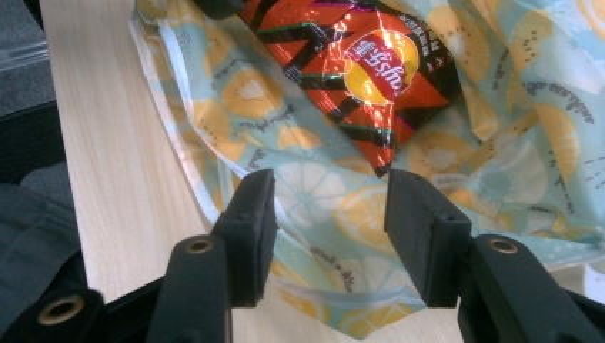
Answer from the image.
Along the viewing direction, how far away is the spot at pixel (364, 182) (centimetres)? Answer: 15.5 centimetres
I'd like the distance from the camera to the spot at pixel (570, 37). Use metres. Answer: 0.131 metres
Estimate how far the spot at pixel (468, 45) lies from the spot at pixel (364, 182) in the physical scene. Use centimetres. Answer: 10.0 centimetres
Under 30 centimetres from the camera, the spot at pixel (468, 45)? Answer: yes
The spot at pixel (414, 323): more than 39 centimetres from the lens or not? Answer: no
